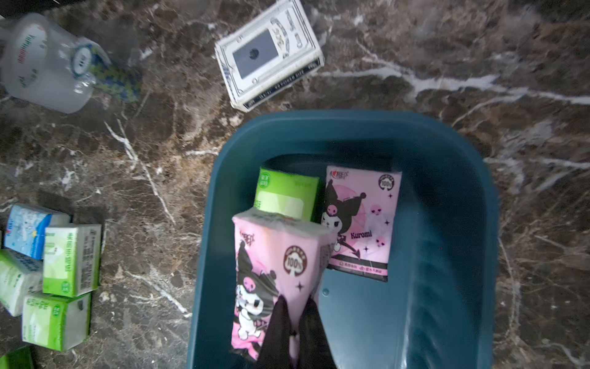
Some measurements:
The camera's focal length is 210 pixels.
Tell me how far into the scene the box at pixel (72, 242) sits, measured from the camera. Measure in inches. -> about 9.2 inches
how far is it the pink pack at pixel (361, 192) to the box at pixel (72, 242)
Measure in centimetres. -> about 31.6 centimetres
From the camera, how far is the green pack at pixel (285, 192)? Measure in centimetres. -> about 16.1 centimetres
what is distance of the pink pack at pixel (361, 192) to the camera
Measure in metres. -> about 0.150 metres
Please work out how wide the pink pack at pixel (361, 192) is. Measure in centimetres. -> about 5.0 centimetres
